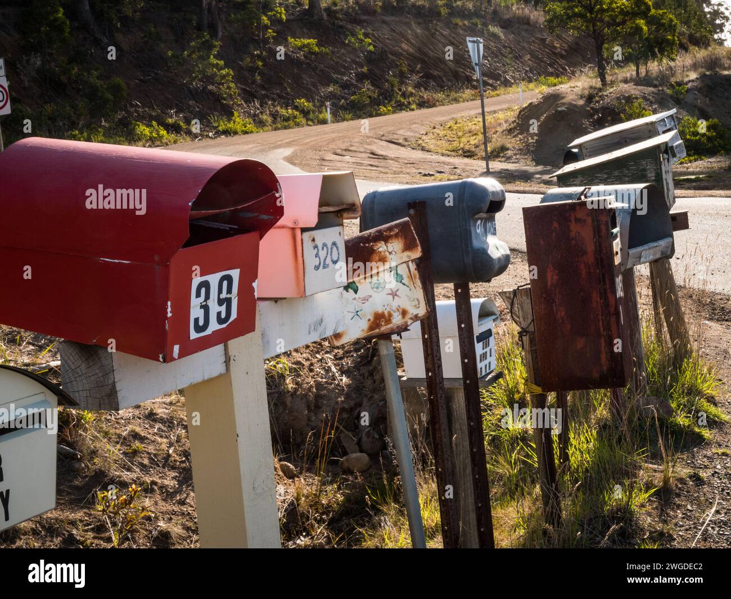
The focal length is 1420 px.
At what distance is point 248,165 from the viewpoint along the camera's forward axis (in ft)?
8.95

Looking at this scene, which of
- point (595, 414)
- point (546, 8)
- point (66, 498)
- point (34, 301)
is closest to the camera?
point (34, 301)

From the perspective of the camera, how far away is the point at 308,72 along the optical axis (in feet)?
175

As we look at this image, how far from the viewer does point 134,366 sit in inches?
101

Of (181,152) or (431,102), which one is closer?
(181,152)

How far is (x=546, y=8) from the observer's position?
134ft

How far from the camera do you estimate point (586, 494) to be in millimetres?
6246

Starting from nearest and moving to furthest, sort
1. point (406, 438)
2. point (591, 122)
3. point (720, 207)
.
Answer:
1. point (406, 438)
2. point (720, 207)
3. point (591, 122)

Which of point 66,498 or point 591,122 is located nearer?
point 66,498

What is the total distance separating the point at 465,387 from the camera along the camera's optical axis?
502 cm

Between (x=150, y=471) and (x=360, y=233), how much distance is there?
2.94 m

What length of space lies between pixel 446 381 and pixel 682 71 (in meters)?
35.5

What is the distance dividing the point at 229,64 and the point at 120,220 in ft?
159

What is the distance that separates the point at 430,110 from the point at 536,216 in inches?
1770

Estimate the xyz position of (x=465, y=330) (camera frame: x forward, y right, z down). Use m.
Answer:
(4.93, 0.35, 0.11)

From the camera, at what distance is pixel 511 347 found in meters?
8.98

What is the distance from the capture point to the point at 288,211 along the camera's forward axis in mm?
3158

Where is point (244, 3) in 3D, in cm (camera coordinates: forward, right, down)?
(5575, -472, -1160)

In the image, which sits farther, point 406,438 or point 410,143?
point 410,143

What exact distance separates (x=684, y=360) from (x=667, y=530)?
106 inches

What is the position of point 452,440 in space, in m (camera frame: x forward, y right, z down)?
(6.20, 0.38, 0.61)

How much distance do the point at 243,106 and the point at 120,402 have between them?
146 feet

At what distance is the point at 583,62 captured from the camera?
7719 cm
